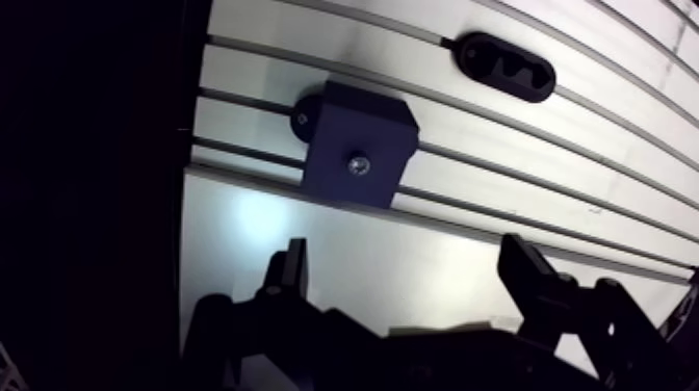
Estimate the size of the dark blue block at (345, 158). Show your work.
True span ≈ 10.0 cm
Edges: (333, 202), (366, 89)
Apparent span = √((366 - 333)² + (202 - 89)²) = 118 px
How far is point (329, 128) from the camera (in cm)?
29.0
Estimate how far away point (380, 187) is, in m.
0.315
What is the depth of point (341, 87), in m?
0.330
